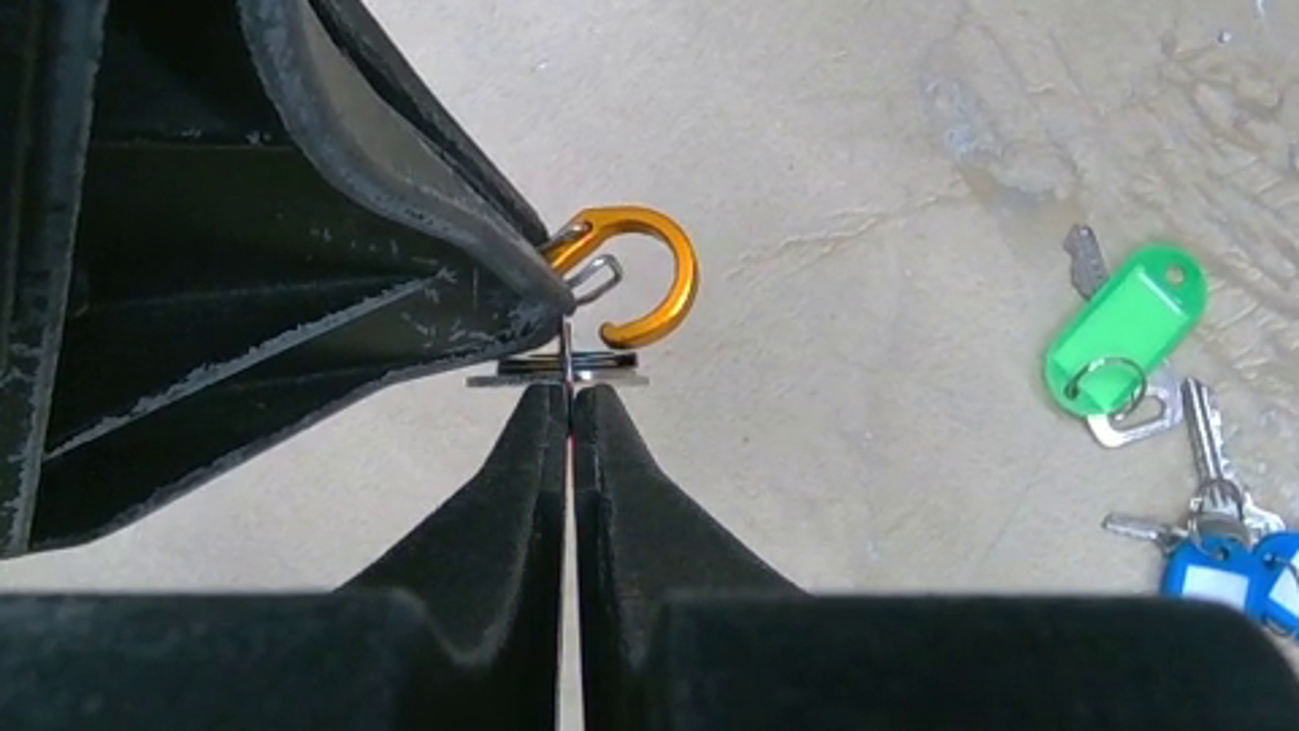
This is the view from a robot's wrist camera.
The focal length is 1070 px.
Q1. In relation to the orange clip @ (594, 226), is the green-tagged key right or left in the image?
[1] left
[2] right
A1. [2] right

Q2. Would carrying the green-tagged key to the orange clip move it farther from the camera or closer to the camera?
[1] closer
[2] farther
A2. [1] closer

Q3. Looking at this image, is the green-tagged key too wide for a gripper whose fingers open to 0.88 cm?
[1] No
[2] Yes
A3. [2] Yes

